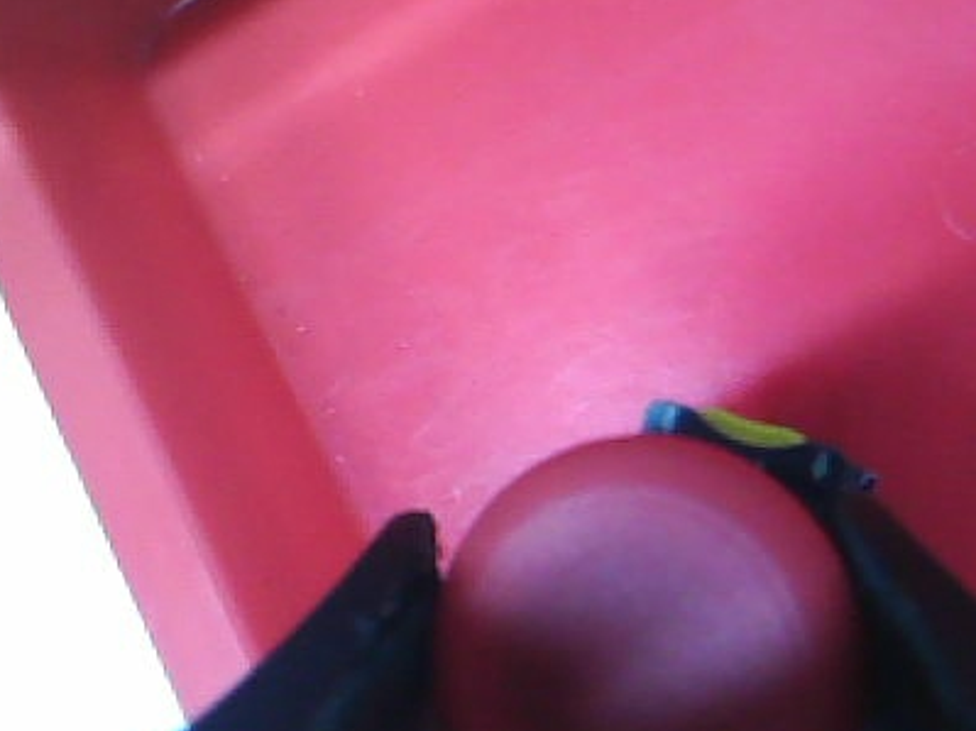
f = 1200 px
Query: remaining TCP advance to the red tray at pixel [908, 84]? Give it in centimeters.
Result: 9.6 centimeters
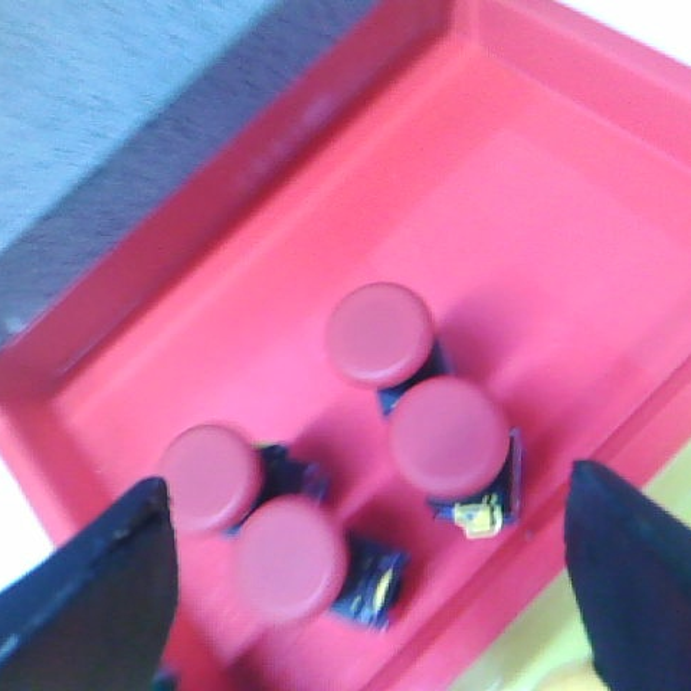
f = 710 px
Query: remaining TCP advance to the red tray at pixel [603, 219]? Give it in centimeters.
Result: 21.2 centimeters
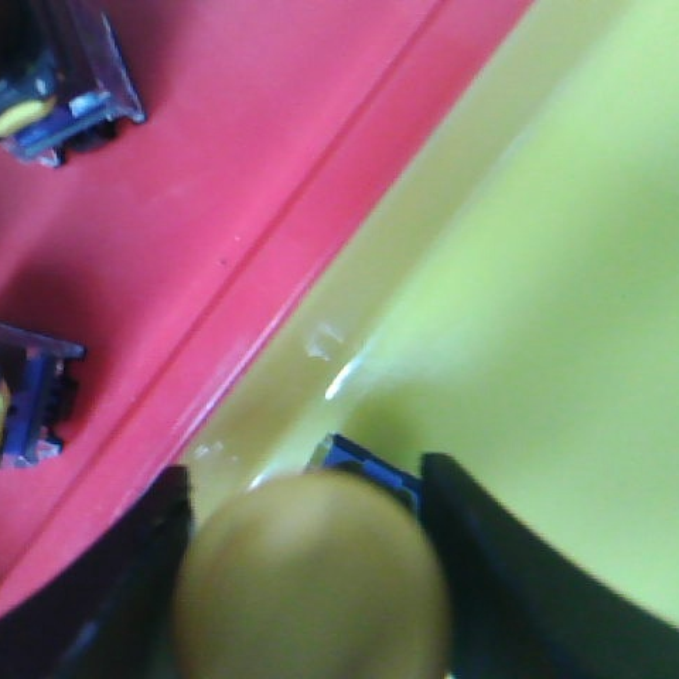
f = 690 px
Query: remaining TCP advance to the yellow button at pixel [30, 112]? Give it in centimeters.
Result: 5.4 centimeters
